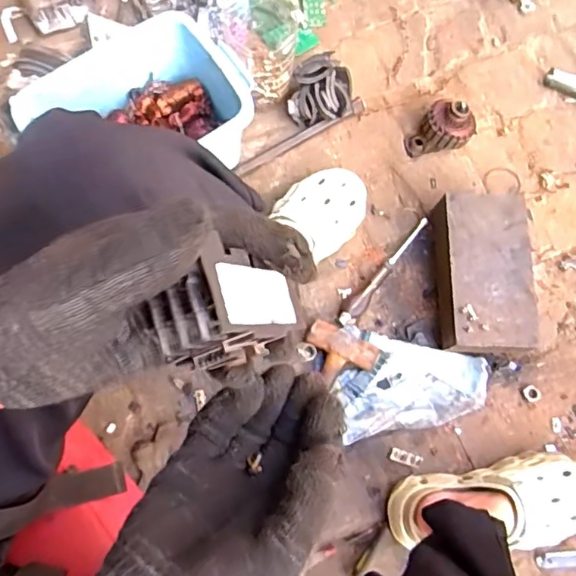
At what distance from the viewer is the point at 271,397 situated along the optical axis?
0.288 meters

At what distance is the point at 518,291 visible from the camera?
2.455 ft

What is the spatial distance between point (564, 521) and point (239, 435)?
1.832 feet

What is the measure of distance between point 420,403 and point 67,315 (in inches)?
24.67

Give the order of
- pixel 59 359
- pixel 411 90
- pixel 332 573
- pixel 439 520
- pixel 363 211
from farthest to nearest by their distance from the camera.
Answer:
pixel 411 90
pixel 363 211
pixel 332 573
pixel 439 520
pixel 59 359

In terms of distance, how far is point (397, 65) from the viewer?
0.891 meters

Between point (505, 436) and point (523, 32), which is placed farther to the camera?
point (523, 32)

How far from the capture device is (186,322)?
224 mm

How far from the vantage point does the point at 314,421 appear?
0.903 feet

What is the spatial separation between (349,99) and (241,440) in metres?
0.670

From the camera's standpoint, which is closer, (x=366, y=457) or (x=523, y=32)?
(x=366, y=457)

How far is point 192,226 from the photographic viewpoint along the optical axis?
0.644 ft

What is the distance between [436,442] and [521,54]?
0.634 m

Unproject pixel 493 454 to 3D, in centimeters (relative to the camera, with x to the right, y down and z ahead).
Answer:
(27.8, 22.5, 74.7)

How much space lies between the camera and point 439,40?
2.949 ft

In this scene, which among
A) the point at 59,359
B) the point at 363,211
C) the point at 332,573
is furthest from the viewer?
the point at 363,211

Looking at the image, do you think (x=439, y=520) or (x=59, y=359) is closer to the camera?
(x=59, y=359)

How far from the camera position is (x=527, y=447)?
0.748 meters

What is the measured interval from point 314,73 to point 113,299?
27.54 inches

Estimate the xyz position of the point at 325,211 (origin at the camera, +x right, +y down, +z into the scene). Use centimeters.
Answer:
(5.2, -10.7, 76.3)

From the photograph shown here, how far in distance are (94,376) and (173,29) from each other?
24.56 inches

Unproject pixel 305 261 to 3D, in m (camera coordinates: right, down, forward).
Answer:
(0.008, -0.011, 0.234)

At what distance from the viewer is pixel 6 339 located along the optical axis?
21.4cm
